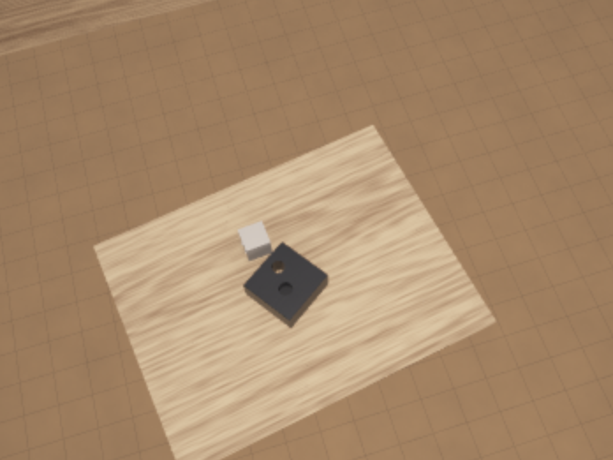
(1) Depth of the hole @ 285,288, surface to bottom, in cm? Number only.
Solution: 1
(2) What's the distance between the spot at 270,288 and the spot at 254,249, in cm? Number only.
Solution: 5
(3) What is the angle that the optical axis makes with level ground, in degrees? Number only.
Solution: 64
